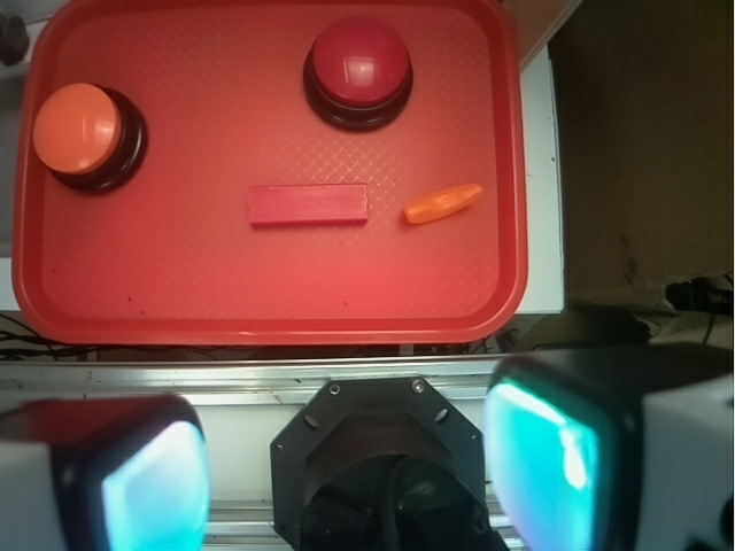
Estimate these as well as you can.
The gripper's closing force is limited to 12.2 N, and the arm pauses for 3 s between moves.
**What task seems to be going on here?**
The robot seems to be getting ready to handle or press the objects laid out in front of it.

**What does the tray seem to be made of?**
The tray seems to be made of textured plastic.

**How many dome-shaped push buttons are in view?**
Two.

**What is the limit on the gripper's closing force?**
The gripper's closing force is limited to 12.2 N.

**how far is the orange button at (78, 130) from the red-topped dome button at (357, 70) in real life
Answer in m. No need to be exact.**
Going straight from the red-topped dome button at (357, 70) to the orange button at (78, 130) covers 0.21 m.

